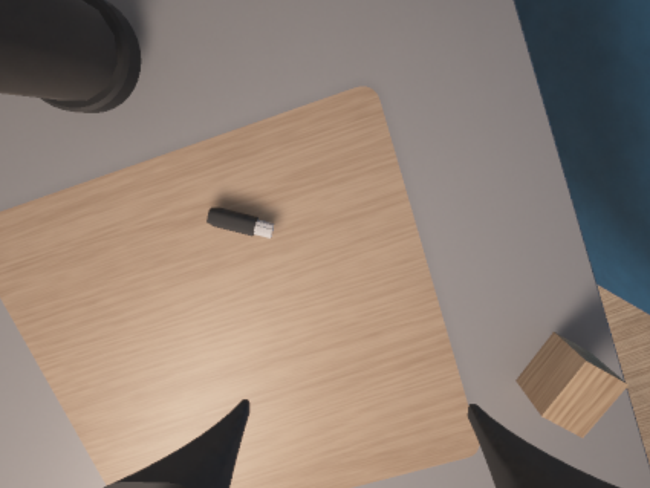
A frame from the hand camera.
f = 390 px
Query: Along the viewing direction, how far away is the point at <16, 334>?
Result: approximately 37.6 cm
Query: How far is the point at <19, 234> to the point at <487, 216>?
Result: approximately 41.1 cm
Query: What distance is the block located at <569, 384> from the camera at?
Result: approximately 31.9 cm
